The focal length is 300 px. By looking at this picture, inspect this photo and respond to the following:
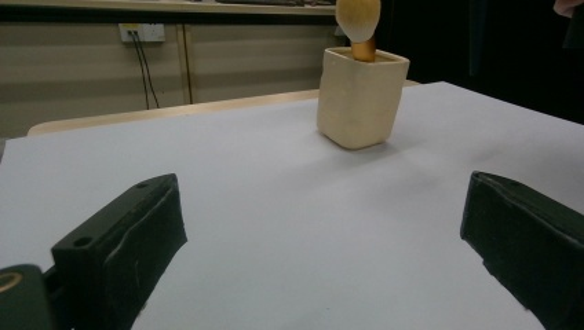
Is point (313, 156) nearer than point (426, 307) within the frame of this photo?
No

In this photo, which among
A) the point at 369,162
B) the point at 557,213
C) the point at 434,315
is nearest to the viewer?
the point at 557,213

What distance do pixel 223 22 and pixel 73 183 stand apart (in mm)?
965

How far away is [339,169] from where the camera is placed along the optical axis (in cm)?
33.3

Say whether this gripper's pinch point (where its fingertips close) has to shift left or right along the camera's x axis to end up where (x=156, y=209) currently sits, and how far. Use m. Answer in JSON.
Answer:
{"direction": "left", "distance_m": 0.047}

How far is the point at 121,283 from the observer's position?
65mm

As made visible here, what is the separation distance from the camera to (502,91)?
36.53 inches

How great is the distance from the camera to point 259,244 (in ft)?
0.753

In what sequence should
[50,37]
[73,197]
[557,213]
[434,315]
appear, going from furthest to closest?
[50,37] → [73,197] → [434,315] → [557,213]

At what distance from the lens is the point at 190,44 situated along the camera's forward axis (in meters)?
1.405

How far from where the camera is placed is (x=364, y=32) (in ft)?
0.944

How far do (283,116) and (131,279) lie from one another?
0.396 meters

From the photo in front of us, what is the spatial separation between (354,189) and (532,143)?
0.325 m

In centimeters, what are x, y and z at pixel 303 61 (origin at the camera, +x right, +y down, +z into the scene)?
(7.6, -62.1, 178.2)

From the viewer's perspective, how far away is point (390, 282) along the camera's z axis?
20.8 cm

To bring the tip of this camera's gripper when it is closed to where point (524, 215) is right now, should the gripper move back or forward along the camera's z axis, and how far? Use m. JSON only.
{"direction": "back", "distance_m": 0.039}

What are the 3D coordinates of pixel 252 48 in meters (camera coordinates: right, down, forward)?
(-0.203, -0.618, 1.582)

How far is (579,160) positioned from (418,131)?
0.685ft

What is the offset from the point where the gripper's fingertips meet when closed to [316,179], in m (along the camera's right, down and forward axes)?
(0.016, 0.009, 0.200)

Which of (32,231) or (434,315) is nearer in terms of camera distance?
(434,315)

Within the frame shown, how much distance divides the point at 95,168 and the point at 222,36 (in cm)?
134.0

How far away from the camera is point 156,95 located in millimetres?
1421

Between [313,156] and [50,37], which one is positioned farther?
[50,37]

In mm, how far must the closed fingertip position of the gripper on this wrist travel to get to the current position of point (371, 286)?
127

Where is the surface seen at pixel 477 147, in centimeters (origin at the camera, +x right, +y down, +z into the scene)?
(25.7, -2.4, 40.9)

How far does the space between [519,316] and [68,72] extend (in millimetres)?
1519

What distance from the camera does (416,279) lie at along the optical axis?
211 millimetres
